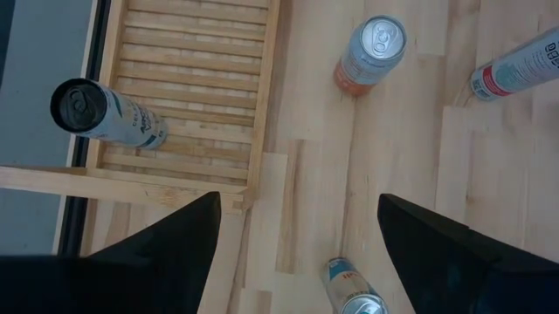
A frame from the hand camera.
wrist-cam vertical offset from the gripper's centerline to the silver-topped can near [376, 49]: 0.06 m up.
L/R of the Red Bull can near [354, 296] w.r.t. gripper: Right.
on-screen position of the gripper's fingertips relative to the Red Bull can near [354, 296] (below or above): Above.
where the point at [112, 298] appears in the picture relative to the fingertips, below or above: Below.
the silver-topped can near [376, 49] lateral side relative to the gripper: Right.
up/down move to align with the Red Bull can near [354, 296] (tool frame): 0.17 m down.
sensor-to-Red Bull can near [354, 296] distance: 0.28 m.
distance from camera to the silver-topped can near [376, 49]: 0.32 m.
